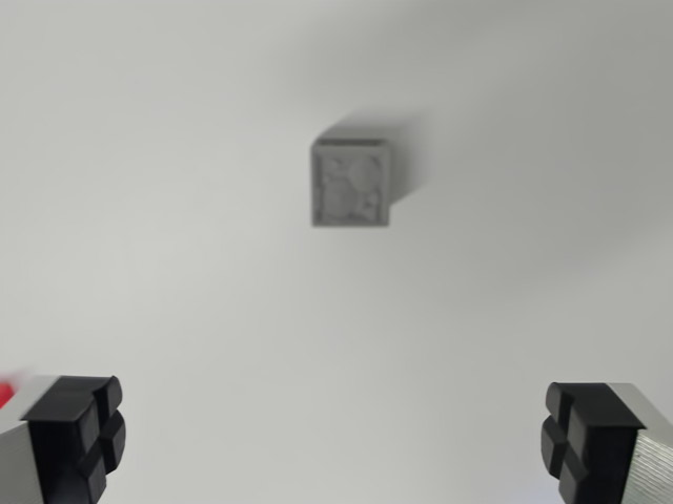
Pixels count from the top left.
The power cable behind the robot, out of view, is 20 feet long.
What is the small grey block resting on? The small grey block is resting on a plain, pale surface.
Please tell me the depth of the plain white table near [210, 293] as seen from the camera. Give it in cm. 42.8
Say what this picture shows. It shows a gripper's view of a plain pale surface with a single grey square block on it, and part of something red at the left edge.
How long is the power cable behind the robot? 20 feet
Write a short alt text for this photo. A small grey block with a raised pattern on a pale surface, with black gripper fingertips at the lower left and right.
